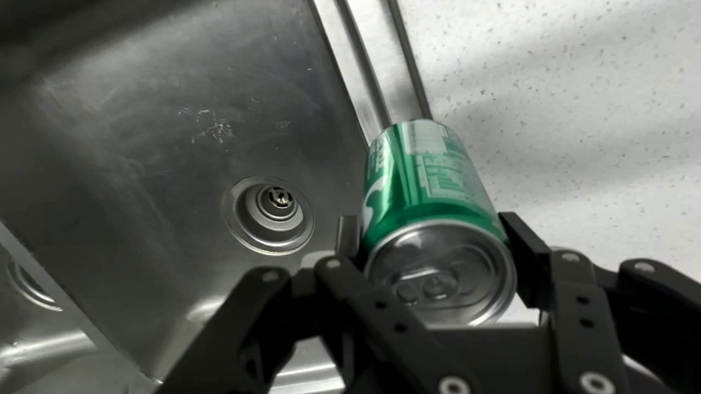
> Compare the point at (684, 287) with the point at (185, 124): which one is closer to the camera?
The point at (684, 287).
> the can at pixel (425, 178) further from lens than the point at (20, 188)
No.
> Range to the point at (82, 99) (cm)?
44.4 centimeters.
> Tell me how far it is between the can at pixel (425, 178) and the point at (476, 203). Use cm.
2.1 centimeters.
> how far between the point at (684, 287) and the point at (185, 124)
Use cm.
45.5 centimeters.
